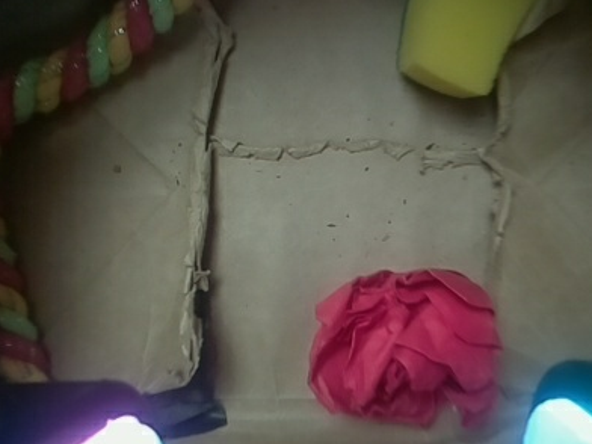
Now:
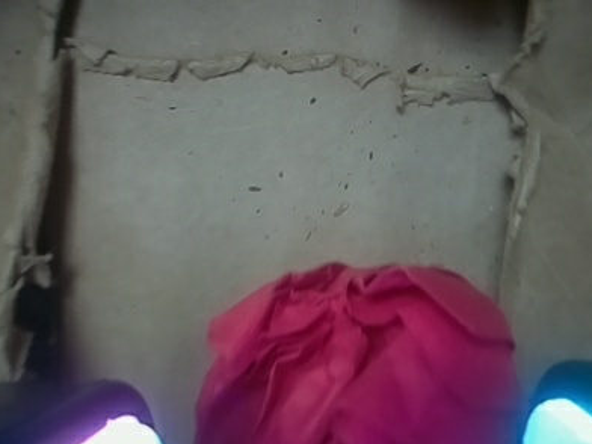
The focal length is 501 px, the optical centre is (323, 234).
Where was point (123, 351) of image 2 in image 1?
[250, 331]
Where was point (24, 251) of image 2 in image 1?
[196, 268]
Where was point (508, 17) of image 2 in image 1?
[488, 111]
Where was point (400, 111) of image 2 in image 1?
[422, 173]
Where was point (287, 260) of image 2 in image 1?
[353, 270]
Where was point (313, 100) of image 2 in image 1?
[367, 168]
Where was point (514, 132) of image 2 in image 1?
[495, 183]
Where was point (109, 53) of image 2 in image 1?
[238, 144]
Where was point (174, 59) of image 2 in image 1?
[279, 147]
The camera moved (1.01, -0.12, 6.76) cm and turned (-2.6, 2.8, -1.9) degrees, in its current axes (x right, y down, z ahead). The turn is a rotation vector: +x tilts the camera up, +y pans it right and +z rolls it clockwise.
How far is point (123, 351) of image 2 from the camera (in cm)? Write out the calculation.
Match in image 1: (250, 331)
Lens distortion: small
With the camera's turn undone = (250, 331) rotated by (2.6, -2.8, 1.9) degrees = (223, 305)
Disparity in x = 223 - 123 = 100 px
Pixels from centre = 223 - 323 = -100 px
Depth = (focal length * move right - pixels from centre * move ahead) / disparity = (501 * 1.01 - (-100) * 6.76) / 100 = (506.01 - (-676)) / 100 = 1182.01 / 100 = 11.8 cm
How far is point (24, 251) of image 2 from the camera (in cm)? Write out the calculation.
Match in image 1: (196, 268)
Lens distortion: too large to triangulate
Depth by eye ≈ 10.3 cm
